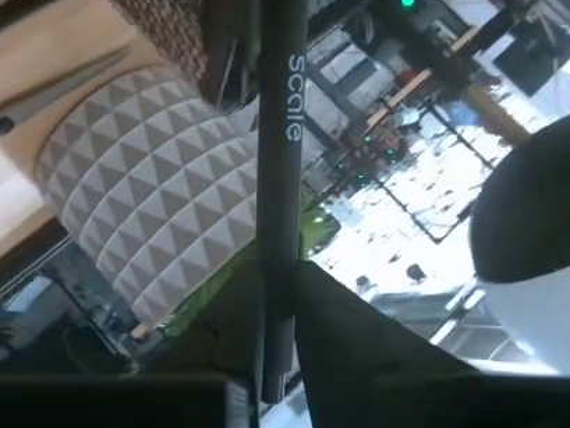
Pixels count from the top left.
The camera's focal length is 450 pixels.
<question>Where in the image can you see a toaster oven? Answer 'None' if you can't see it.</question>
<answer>None</answer>
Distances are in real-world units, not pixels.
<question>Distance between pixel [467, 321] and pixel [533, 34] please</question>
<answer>2.10 m</answer>
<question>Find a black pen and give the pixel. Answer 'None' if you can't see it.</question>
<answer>[278, 141]</answer>
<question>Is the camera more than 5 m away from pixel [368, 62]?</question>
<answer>no</answer>
